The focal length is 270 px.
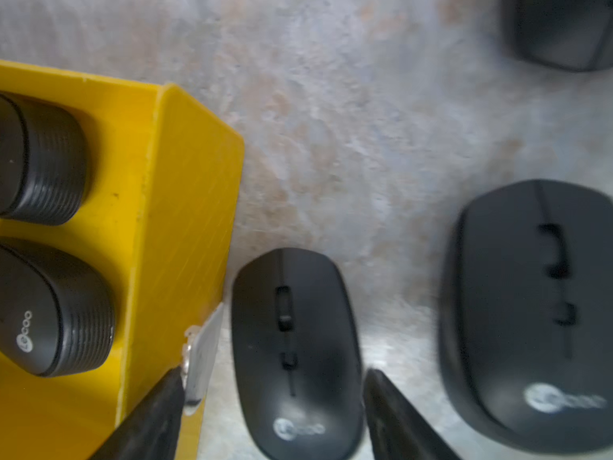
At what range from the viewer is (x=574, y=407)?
0.096 metres

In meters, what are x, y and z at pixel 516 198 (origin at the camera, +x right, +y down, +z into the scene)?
(0.078, -0.011, 0.107)

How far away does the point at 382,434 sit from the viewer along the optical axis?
85 millimetres

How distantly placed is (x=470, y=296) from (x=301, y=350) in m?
0.070

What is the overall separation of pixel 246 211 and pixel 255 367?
0.070 m

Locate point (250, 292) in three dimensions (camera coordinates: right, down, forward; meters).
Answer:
(-0.027, 0.027, 0.123)

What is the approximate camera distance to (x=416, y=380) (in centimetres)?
13.5

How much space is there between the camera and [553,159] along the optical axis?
11.8 centimetres

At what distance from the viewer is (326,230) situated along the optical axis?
13.3 centimetres

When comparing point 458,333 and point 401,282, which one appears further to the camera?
point 401,282

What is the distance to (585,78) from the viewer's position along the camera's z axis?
114 millimetres

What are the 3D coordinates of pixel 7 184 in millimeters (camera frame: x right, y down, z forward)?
(-125, -18, 101)

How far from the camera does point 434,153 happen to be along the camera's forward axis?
0.123m

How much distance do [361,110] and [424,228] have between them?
5.8 cm

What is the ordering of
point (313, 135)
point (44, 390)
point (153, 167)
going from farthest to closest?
point (44, 390), point (313, 135), point (153, 167)

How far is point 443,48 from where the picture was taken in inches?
4.66

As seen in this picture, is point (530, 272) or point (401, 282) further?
point (401, 282)

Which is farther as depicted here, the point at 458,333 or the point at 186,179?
the point at 458,333

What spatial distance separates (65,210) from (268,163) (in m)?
0.098

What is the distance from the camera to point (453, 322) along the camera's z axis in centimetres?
11.0

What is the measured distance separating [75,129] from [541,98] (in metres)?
0.201

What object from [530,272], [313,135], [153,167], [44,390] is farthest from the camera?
[44,390]

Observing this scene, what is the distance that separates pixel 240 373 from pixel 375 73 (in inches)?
5.60
